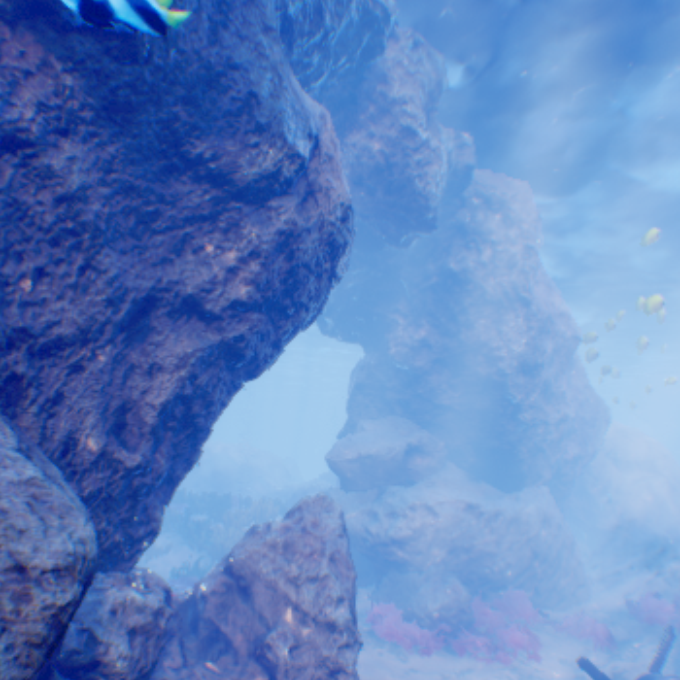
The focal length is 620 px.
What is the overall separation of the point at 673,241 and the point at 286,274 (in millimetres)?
20307

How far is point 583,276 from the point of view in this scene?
28155 mm

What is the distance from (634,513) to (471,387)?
38.5ft

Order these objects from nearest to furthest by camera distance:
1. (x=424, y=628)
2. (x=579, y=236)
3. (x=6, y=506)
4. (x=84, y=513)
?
1. (x=6, y=506)
2. (x=84, y=513)
3. (x=424, y=628)
4. (x=579, y=236)

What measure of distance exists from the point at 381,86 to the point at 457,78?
2650 mm

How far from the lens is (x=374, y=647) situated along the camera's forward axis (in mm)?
13575

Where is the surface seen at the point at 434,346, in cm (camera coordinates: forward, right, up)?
(1937, 288, -32)

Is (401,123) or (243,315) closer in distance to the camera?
(243,315)

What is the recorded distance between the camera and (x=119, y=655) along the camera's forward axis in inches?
210

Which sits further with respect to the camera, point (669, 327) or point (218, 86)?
point (669, 327)

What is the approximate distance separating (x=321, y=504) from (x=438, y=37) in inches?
384

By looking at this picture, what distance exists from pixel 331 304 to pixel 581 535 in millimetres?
16816

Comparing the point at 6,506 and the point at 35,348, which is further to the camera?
the point at 35,348

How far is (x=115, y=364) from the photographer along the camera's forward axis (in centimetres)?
627

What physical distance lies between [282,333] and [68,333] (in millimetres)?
3153

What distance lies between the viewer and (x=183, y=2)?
6.01m

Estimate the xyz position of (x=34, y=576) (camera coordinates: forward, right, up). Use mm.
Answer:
(3562, -1854, -1436)

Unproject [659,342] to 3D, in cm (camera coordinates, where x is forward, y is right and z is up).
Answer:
(4044, 2025, -44)

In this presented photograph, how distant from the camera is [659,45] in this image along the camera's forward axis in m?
13.2

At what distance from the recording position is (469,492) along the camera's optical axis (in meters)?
17.6

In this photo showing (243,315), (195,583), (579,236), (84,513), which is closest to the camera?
(84,513)

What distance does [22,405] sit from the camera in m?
5.13

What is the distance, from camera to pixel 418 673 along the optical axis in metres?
12.8
